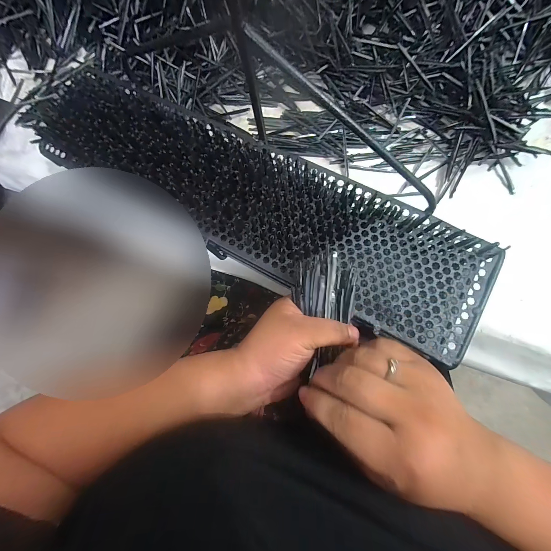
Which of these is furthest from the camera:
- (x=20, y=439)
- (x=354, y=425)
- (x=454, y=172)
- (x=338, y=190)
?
(x=454, y=172)

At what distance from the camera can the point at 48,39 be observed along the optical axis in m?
0.462

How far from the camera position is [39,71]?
1.493 ft

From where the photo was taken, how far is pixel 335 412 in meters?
0.162

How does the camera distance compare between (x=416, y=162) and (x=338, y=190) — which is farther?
(x=416, y=162)

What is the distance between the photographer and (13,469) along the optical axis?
0.178 m

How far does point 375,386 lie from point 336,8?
537 mm

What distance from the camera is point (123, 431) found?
201 mm

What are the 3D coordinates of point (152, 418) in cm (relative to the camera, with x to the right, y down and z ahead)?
(-10.2, 11.9, 20.5)

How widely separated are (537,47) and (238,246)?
1.771 ft

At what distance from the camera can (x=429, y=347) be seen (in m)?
0.261

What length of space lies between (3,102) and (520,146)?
83.5 cm

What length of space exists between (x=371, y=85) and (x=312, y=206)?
0.257 meters

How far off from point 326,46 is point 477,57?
221 millimetres

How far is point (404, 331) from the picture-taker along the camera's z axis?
0.267 meters

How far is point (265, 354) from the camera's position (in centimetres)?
21.1

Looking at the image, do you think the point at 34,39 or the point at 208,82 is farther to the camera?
the point at 34,39

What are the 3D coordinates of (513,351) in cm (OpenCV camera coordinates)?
(31.3, 10.0, 32.7)

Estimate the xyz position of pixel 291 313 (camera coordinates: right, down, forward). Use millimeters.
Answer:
(15, 36, 231)

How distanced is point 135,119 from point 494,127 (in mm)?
478

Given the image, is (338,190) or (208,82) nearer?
(338,190)

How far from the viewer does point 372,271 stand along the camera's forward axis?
280mm

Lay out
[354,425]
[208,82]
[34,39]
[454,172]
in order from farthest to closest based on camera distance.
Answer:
[34,39] → [208,82] → [454,172] → [354,425]
